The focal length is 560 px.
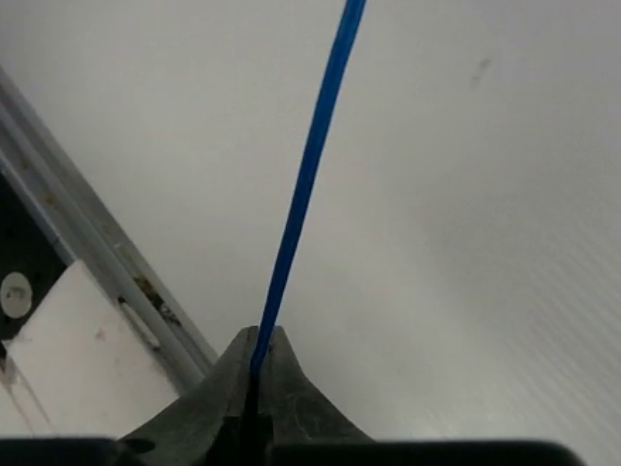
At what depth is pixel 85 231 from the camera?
338 millimetres

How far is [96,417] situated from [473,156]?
25.2 centimetres

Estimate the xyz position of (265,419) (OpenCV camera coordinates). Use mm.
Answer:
(-7, 28, 83)

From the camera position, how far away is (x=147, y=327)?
311 mm

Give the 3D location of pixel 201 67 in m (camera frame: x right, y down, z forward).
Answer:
(-0.060, -0.090, 0.307)

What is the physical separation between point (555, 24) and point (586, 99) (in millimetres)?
34

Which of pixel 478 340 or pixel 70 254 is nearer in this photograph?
pixel 478 340

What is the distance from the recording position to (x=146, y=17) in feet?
1.073

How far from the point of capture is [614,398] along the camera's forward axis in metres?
0.211

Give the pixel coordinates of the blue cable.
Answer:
(316, 150)

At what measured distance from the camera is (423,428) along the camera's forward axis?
9.47 inches

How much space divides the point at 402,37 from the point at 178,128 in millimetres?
129

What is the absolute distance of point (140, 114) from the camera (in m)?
0.324

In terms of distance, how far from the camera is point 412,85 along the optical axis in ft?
0.840

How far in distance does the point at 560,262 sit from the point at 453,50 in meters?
0.101

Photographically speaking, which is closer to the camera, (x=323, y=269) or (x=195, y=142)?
(x=323, y=269)

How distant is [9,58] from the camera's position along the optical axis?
380mm

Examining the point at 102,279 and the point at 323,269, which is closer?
the point at 323,269
